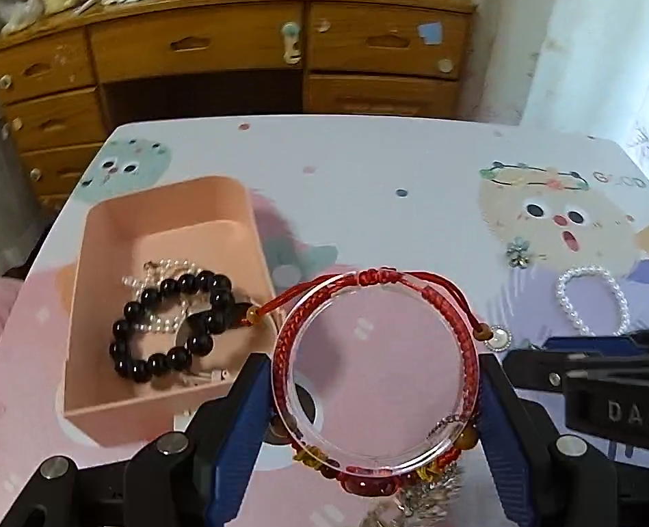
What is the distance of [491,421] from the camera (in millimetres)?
95

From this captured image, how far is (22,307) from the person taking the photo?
28.3 centimetres

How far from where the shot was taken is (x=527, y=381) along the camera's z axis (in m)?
0.165

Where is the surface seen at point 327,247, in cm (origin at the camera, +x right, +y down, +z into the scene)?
(0.2, -1.2, 32.6)

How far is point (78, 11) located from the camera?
72.9cm

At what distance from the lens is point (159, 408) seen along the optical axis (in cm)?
19.6

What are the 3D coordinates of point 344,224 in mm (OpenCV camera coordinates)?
(16, -32, 344)

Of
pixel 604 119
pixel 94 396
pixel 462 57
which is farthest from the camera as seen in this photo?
pixel 462 57

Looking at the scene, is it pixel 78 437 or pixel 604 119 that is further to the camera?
pixel 604 119

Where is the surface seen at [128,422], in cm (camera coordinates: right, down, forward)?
(-10.7, 8.5, 19.9)

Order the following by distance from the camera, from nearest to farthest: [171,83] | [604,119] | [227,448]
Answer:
[227,448] → [604,119] → [171,83]

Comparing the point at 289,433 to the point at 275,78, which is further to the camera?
the point at 275,78

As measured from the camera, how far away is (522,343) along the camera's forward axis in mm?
264

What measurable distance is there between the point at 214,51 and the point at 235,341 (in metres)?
0.742

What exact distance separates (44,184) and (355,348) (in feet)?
3.854

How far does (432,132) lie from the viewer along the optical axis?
1.473 feet

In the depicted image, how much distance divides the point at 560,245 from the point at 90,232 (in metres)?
0.384

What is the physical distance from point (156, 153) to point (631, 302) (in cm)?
48.3

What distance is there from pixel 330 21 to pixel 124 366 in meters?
0.757

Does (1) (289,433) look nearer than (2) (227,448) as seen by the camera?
No

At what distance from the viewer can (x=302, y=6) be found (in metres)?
0.721

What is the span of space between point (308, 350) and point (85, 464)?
6.45 inches

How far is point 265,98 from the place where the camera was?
88.7 centimetres
